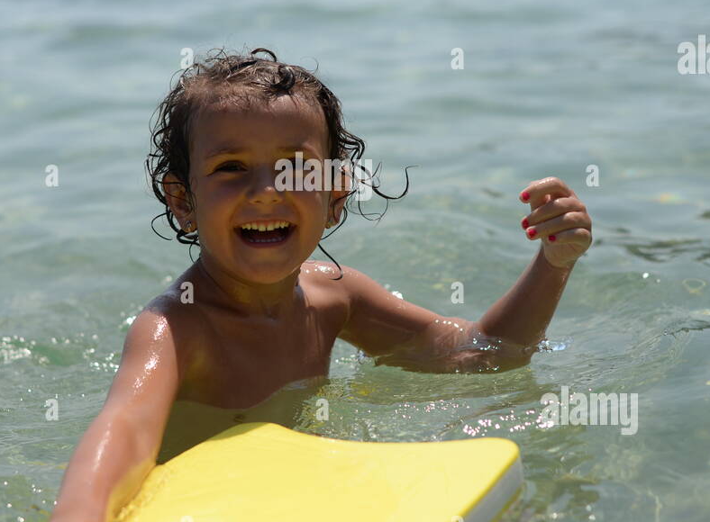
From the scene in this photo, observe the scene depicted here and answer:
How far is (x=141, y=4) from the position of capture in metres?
10.3

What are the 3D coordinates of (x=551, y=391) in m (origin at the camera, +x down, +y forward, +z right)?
(0.34, 3.00, 0.51)

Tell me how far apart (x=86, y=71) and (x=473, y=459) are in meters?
5.90

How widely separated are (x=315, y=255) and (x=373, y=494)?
81.1 inches

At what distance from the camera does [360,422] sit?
9.58ft

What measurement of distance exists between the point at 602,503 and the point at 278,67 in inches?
48.2

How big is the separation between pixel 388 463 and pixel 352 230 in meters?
2.19

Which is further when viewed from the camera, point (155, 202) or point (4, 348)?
point (155, 202)

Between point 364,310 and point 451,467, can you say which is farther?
point 364,310

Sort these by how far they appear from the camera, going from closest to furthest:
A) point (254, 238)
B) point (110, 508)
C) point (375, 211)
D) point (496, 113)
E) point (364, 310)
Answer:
point (110, 508) → point (254, 238) → point (364, 310) → point (375, 211) → point (496, 113)

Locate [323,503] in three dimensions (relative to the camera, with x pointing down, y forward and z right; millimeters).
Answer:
(467, 2200, -60)

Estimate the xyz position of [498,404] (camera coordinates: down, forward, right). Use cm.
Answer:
(37, 294, 37)

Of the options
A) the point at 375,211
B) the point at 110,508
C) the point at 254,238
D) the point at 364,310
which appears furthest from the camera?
the point at 375,211

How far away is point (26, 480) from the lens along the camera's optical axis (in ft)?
8.85

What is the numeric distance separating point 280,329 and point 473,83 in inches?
154

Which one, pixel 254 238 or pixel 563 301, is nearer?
pixel 254 238

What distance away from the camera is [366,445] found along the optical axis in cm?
244

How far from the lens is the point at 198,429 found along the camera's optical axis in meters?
2.77

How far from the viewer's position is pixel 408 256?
4.22 meters

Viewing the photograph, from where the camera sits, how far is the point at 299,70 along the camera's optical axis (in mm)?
2742

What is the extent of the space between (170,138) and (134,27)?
262 inches

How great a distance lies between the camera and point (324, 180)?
2.69 meters

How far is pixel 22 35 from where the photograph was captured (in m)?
9.22
